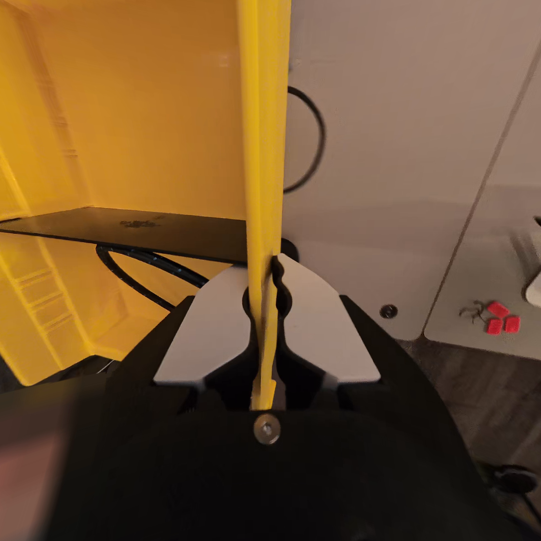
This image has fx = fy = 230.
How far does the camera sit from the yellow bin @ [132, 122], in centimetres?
That's 17 centimetres.

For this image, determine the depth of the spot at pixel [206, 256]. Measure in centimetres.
About 11 centimetres.

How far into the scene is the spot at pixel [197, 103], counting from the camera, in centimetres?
The depth is 15 centimetres.

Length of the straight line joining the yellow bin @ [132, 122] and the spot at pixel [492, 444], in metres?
I'd say 2.25 metres.

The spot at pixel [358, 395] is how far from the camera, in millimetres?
Looks like 60 millimetres.

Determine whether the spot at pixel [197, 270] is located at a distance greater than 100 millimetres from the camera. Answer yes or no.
Yes.

